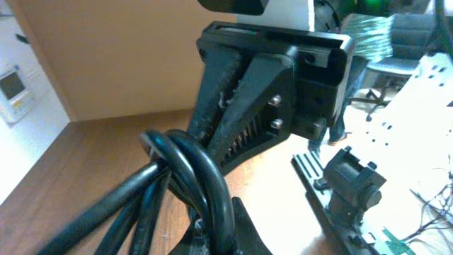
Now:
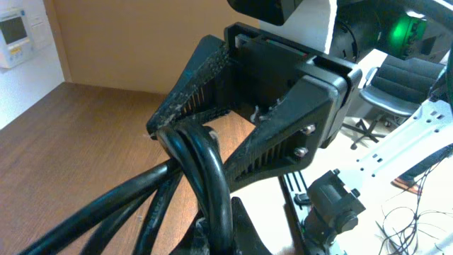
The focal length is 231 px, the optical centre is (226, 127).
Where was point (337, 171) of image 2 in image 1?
[349, 148]
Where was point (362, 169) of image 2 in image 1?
[373, 140]
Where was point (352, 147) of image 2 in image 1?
[368, 119]
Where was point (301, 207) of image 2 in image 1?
[323, 192]
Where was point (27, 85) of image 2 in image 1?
[36, 133]
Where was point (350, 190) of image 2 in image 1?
[366, 164]
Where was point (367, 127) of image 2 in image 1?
[378, 96]
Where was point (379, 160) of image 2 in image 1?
[389, 127]
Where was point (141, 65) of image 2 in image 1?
[138, 89]
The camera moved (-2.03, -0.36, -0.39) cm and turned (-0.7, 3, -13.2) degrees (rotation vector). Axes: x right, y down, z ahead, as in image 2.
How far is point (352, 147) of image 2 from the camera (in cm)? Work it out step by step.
Same point in image 1: (368, 119)
Lens distortion: small
With the camera's turn undone = (368, 119) rotated by (0.7, -3, 13.2) degrees = (350, 147)
Disparity in x = 350 - 352 = -2 px, too small to triangulate
Depth by eye ~ 234.6 cm
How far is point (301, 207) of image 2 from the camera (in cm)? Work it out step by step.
Same point in image 1: (323, 192)
Lens distortion: small
With the camera's turn undone = (323, 192) rotated by (0.7, -3, 13.2) degrees = (292, 206)
Disparity in x = 292 - 301 = -9 px, too small to triangulate
Depth by eye ~ 52.0 cm
